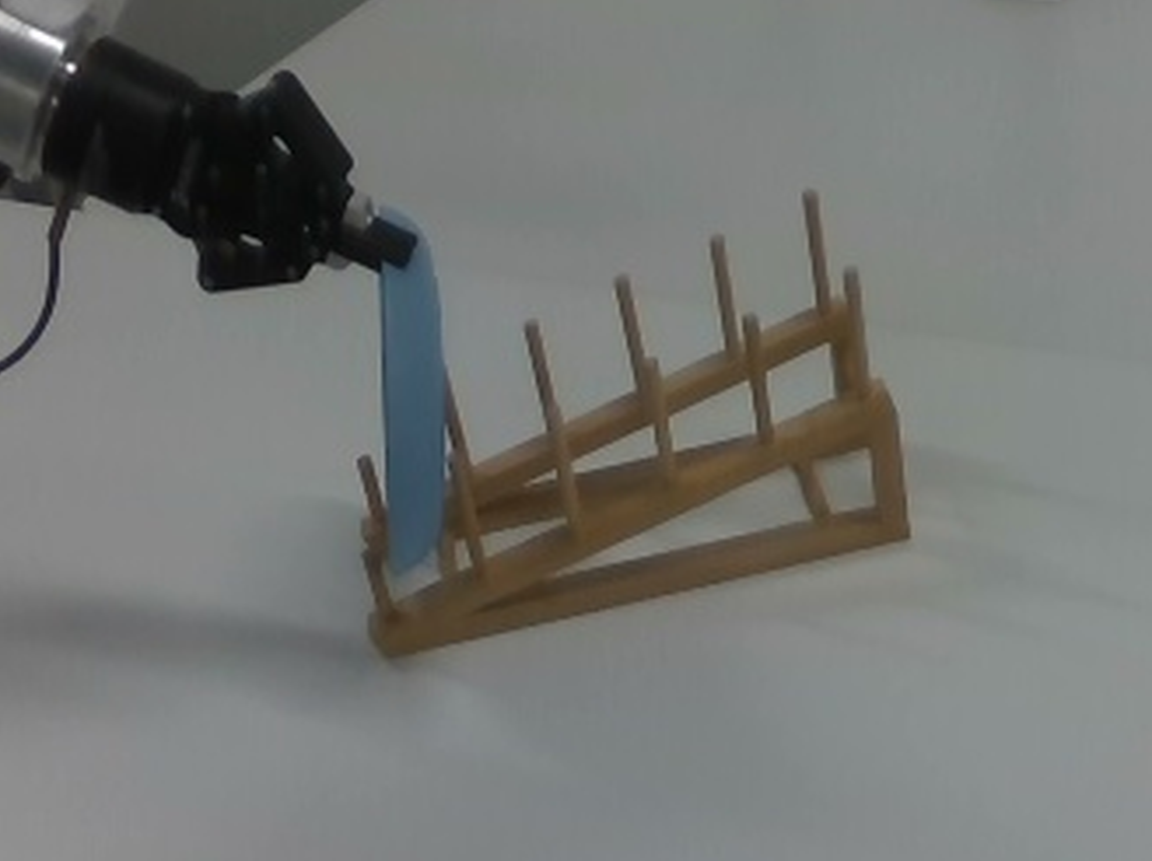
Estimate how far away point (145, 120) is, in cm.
101.9
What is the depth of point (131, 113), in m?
1.02
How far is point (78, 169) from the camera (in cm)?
102.9
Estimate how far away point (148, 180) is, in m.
1.03
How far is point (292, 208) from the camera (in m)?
1.05
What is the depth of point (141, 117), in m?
1.02
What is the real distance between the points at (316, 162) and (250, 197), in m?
0.04
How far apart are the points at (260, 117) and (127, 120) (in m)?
0.06
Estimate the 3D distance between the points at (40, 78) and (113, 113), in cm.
3.7
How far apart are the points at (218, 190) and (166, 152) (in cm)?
3.3
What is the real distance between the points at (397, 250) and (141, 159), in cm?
13.0
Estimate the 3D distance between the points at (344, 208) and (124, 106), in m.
0.12
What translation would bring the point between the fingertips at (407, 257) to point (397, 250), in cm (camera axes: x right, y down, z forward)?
-0.3, -0.3, -1.2
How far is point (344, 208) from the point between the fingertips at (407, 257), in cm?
4.1
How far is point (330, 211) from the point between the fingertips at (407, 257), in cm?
4.7
